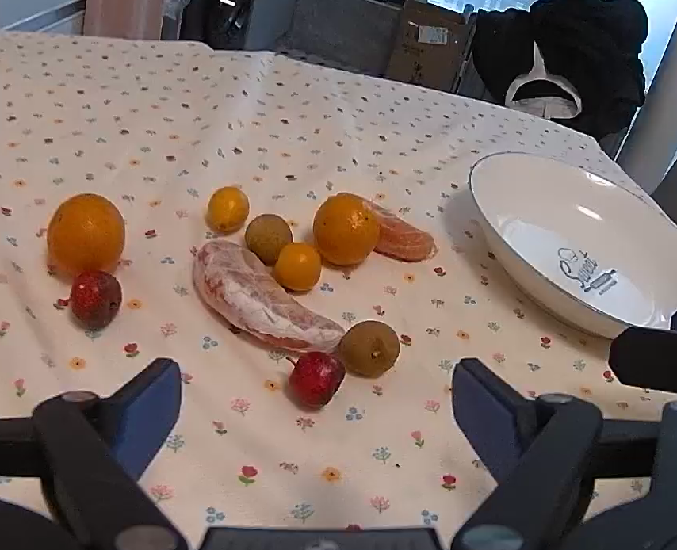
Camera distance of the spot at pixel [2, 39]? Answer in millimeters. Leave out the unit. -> 471
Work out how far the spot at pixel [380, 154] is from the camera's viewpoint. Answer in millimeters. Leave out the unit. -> 469
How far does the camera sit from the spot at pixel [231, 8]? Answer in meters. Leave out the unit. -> 1.882
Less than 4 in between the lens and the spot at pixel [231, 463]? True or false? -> False.
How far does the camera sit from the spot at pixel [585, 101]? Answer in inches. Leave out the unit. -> 47.9
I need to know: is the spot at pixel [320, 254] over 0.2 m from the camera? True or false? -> True.
